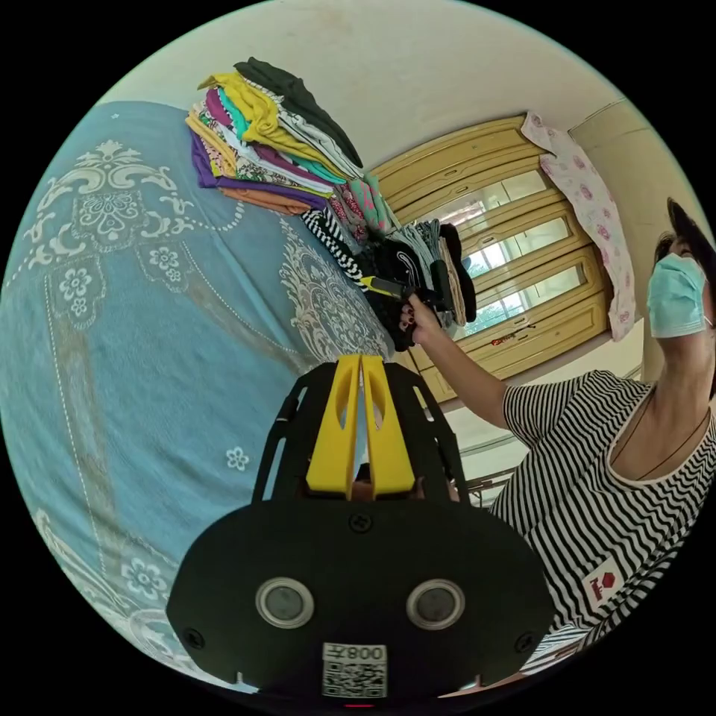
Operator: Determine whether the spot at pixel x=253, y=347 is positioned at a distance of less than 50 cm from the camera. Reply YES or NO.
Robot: YES
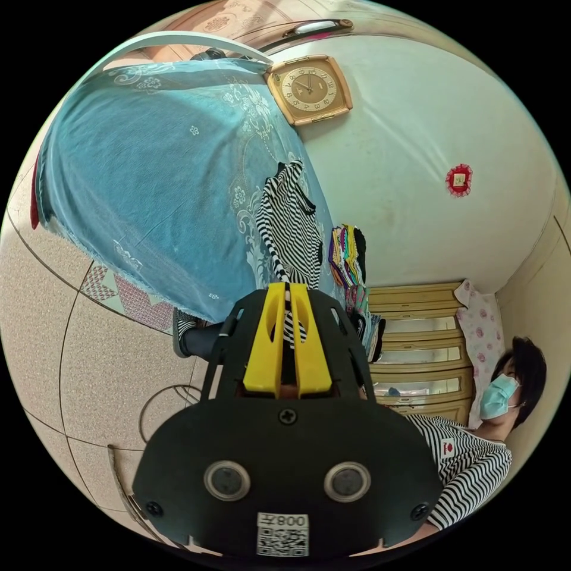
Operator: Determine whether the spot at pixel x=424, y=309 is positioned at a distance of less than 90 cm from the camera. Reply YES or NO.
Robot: NO
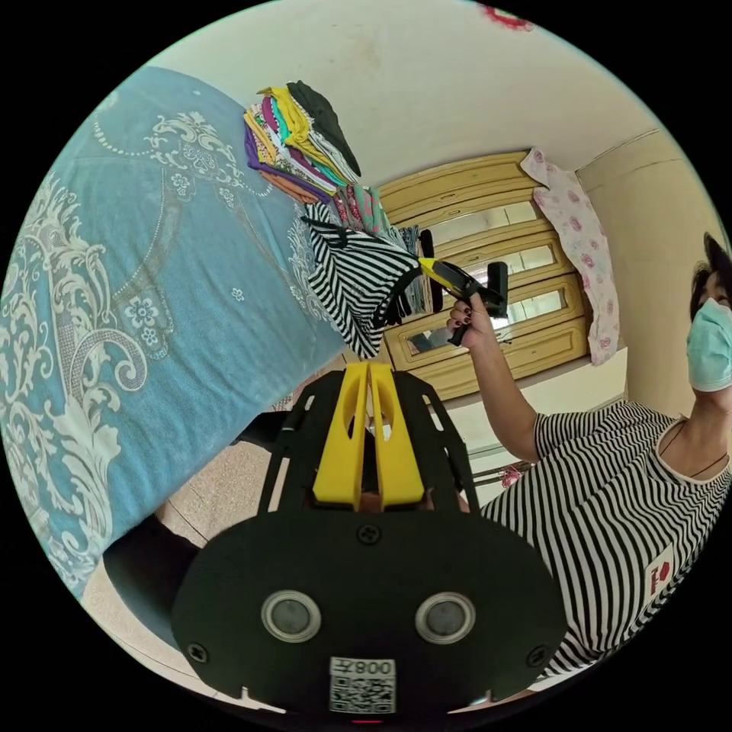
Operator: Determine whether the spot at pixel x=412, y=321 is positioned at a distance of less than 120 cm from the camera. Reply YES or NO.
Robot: NO
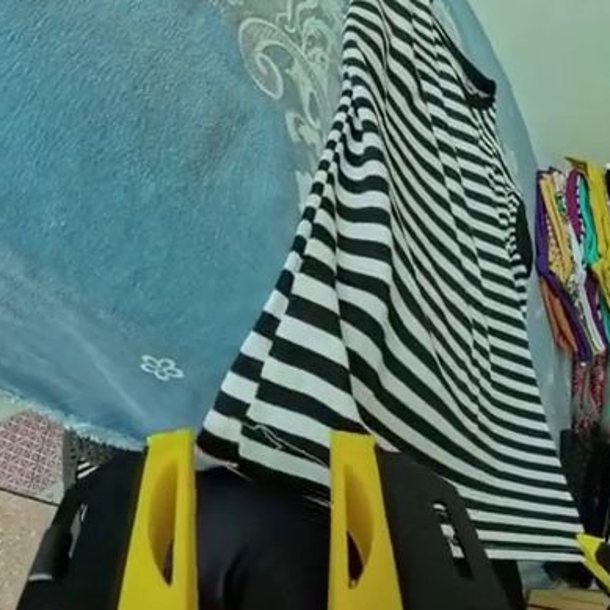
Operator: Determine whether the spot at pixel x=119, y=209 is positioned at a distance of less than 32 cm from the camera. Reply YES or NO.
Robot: YES
